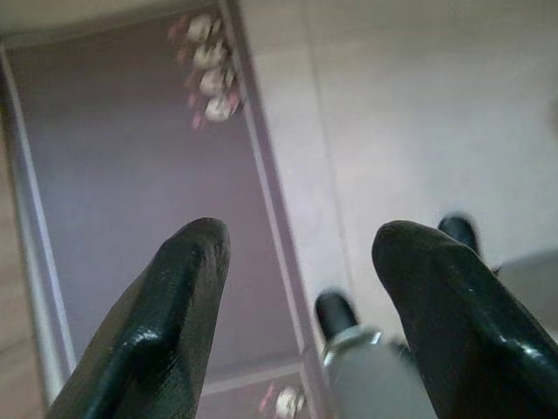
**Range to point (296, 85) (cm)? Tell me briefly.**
Its depth is about 63.2 centimetres.

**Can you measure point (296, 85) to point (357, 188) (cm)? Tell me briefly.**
Roughly 21.6 centimetres.

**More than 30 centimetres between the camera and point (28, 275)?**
yes

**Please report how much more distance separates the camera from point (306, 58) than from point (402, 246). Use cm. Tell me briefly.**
Around 54.3 centimetres deeper.

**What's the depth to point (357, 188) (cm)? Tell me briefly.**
Roughly 63.5 centimetres from the viewpoint.

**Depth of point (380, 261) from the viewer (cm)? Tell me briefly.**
Point (380, 261) sits about 10.3 centimetres away.

